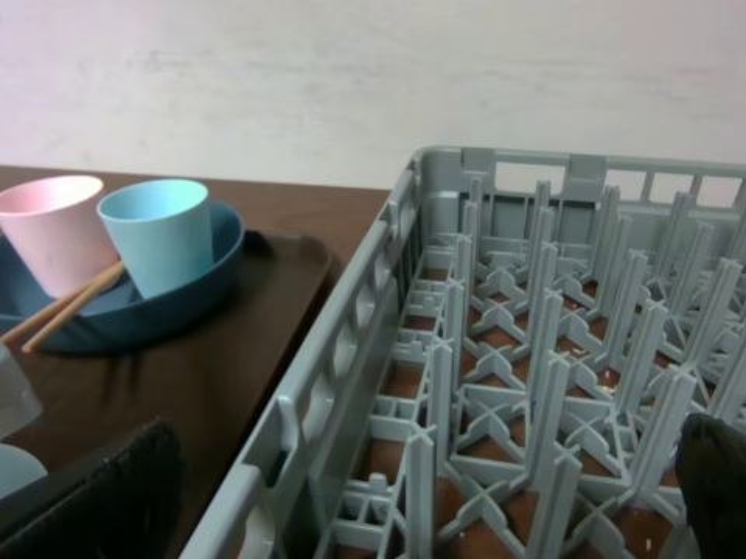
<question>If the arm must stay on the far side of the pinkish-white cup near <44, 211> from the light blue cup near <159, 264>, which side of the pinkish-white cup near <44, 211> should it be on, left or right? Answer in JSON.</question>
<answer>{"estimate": "left"}</answer>
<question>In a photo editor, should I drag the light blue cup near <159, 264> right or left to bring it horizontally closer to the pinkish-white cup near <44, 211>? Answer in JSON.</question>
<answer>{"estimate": "left"}</answer>
